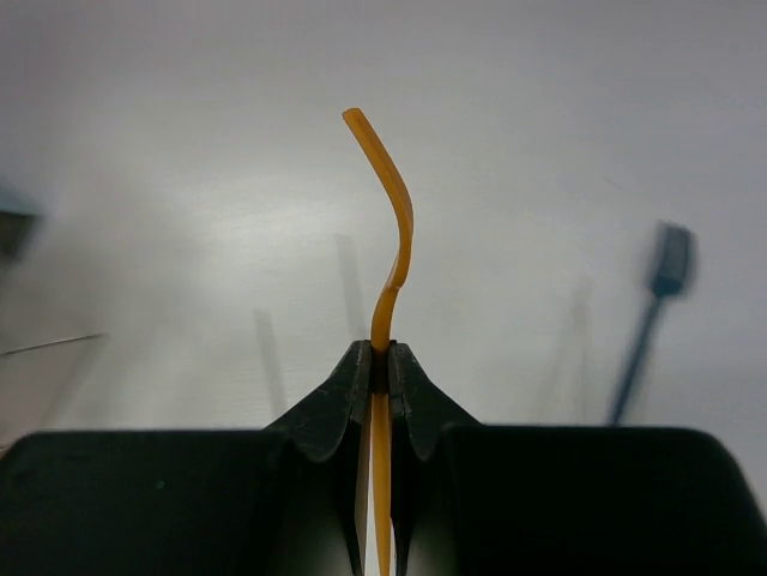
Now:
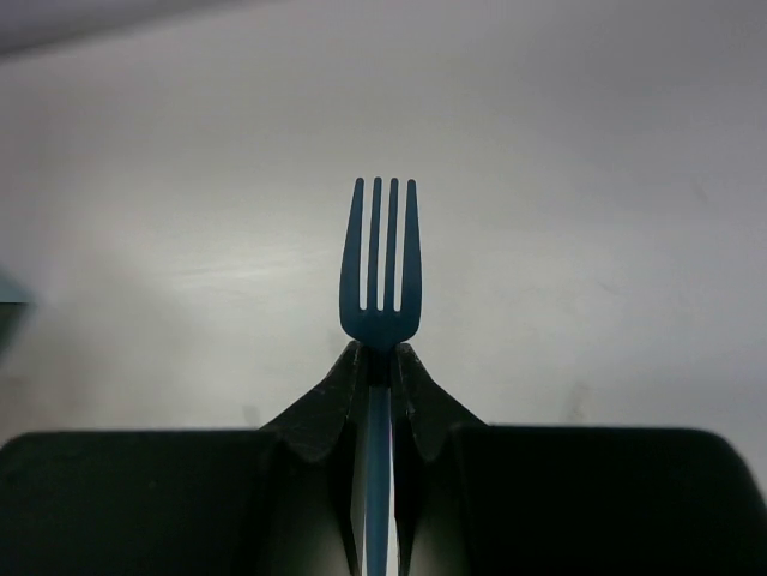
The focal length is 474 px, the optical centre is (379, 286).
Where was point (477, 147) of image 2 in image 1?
[491, 50]
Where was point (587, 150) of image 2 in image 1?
[603, 50]
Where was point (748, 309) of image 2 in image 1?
[762, 205]
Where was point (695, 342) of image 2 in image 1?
[708, 240]
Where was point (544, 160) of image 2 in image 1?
[559, 62]
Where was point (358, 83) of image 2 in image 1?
out of view
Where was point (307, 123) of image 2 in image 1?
[317, 31]
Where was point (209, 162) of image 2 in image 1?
[218, 75]
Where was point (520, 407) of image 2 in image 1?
[534, 308]
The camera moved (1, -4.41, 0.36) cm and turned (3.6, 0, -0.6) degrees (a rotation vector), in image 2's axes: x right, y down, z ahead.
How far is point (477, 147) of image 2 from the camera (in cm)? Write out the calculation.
Match in image 1: (491, 50)
Lens distortion: small
With the camera's turn undone = (491, 50) rotated by (-3.6, 0, 0.6) degrees = (490, 87)
Disparity in y = 87 - 147 = -60 px
Pixels from centre = 87 - 286 = -199 px
Depth = (focal length × move down - pixels from centre × move ahead) / disparity = (474 × (-4.41) - (-199) × 0.36) / (-60) = (-2090.34 - (-71.64)) / (-60) = -2018.7 / (-60) = 33.6 cm
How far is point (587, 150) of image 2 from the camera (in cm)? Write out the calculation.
Match in image 1: (603, 50)
Lens distortion: small
With the camera's turn undone = (603, 50) rotated by (-3.6, 0, 0.6) degrees = (599, 88)
Disparity in y = 88 - 150 = -62 px
Pixels from centre = 88 - 286 = -198 px
Depth = (focal length × move down - pixels from centre × move ahead) / disparity = (474 × (-4.41) - (-198) × 0.36) / (-62) = (-2090.34 - (-71.28)) / (-62) = -2019.06 / (-62) = 32.6 cm
